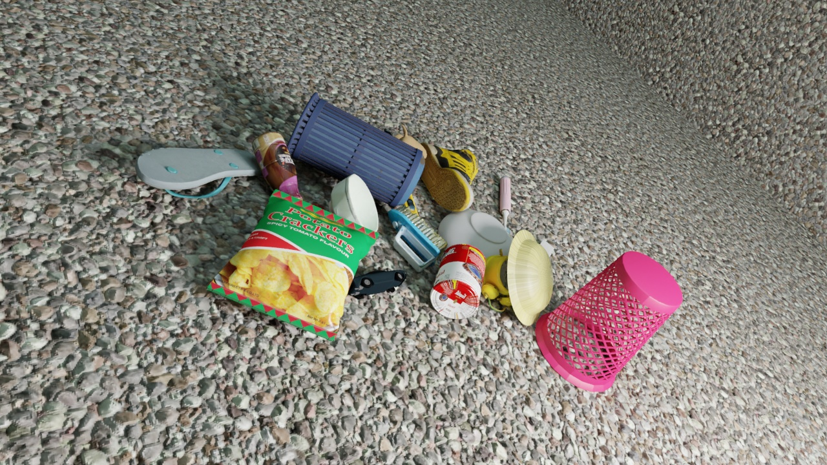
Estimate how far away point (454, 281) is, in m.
1.038
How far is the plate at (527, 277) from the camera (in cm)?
114.1
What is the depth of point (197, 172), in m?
0.987
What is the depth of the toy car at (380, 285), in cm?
101.3
